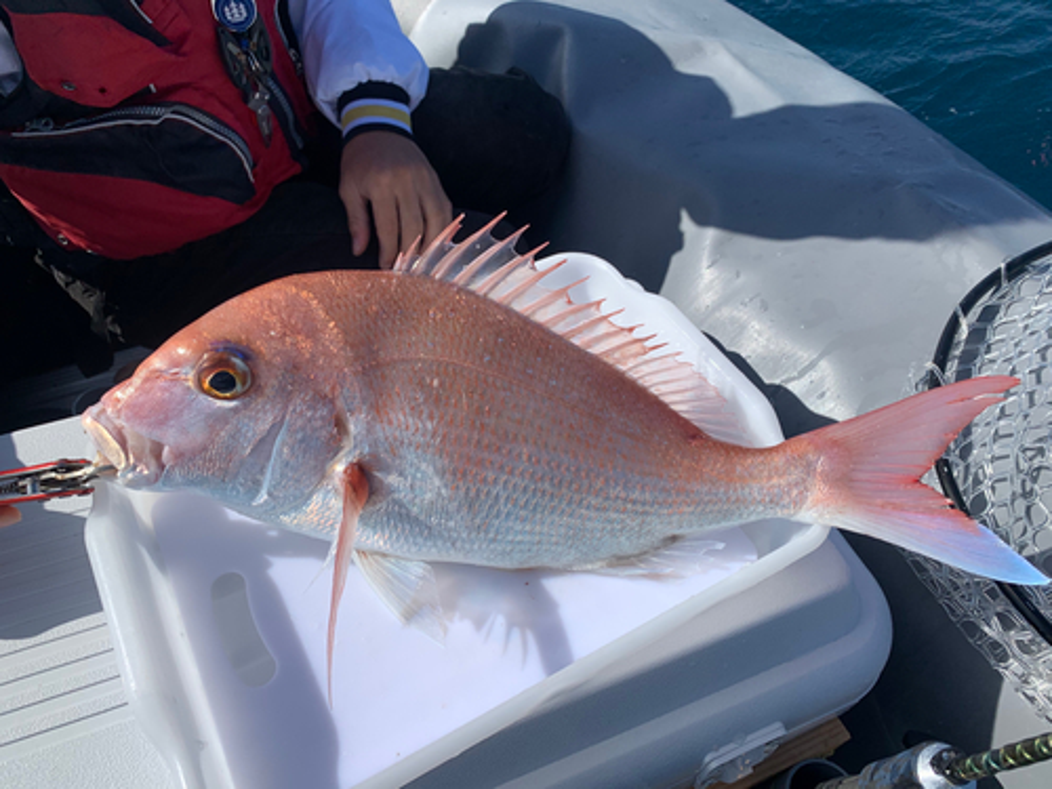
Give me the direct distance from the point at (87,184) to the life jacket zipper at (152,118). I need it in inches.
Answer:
3.3 inches.
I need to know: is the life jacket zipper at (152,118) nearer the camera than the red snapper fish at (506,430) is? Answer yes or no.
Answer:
No.
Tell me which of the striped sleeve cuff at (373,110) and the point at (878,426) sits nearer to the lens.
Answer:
The point at (878,426).
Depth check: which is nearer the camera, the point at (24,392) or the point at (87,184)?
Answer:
The point at (87,184).
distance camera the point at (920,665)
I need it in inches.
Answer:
24.6 inches.
